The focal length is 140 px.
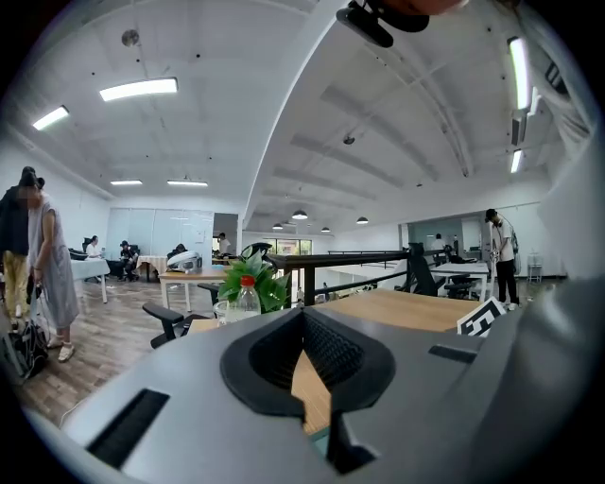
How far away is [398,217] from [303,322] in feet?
22.210

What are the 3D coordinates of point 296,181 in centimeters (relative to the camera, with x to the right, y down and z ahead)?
(-19.2, -209.7, 489.1)

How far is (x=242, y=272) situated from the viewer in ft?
1.256

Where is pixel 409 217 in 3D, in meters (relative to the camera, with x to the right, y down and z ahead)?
(4.363, -0.888, 4.975)

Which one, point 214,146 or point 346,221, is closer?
point 214,146

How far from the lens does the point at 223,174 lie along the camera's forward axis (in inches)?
172.84

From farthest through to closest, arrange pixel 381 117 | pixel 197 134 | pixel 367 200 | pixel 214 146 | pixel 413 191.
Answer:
pixel 367 200 → pixel 413 191 → pixel 214 146 → pixel 197 134 → pixel 381 117

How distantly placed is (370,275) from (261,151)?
7272 mm

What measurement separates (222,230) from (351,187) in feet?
17.620

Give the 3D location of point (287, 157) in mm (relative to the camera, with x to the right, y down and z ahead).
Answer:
(-396, -2355, 3755)

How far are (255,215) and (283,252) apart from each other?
2.422 metres

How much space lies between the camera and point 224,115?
2152 millimetres

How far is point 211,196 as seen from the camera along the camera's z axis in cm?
459.1

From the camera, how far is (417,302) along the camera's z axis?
2.096ft

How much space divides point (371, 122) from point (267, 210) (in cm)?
581.3

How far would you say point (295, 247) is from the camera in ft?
24.518

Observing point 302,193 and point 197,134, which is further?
point 302,193

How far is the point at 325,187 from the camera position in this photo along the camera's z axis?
5218 millimetres

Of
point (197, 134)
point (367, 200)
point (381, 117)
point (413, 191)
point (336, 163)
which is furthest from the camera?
point (367, 200)

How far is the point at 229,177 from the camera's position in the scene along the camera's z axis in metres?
4.670

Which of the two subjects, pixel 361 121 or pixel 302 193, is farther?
pixel 302 193

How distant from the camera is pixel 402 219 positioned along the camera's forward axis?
523.0 centimetres

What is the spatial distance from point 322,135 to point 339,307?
3581 mm
